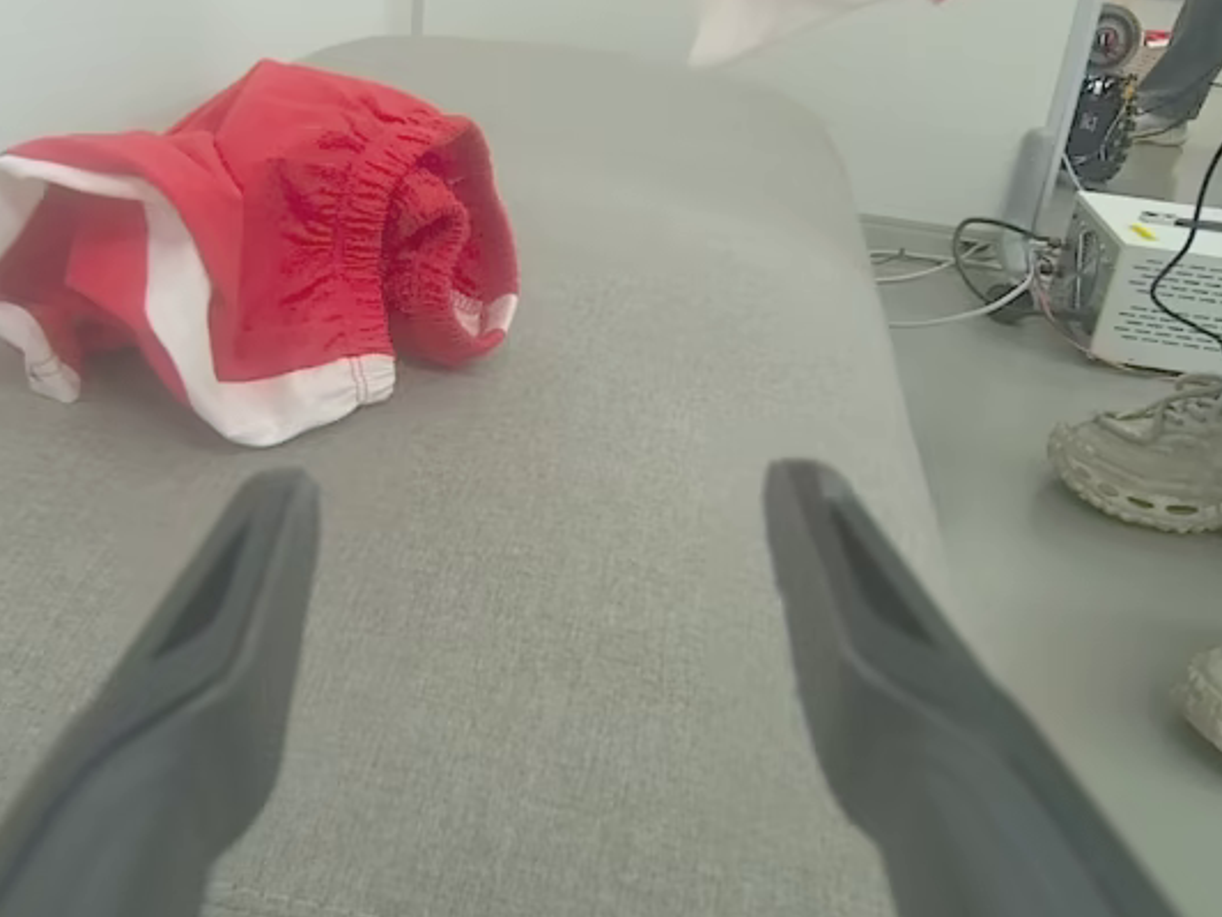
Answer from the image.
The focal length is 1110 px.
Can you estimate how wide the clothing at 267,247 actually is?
11.0 centimeters

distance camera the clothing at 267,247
36.2 centimeters

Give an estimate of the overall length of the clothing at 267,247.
17.5 centimeters

